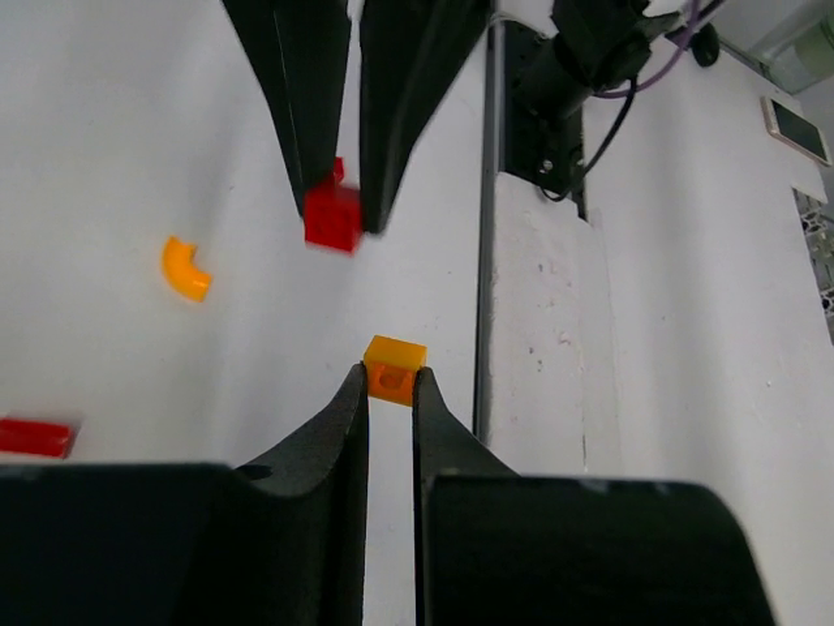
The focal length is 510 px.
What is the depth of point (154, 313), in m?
0.295
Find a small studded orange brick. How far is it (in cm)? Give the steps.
Pixel: (395, 365)
Edges: (383, 400), (399, 341)
Apparent size = √((399 − 383)² + (400 − 341)²) = 61 px
True size ≈ 1.8 cm
Distance = focal length × true size ÷ apparent size = 510 × 1.8 ÷ 61 = 15.0 cm
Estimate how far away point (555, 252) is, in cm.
45.6
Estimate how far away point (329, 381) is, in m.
0.329
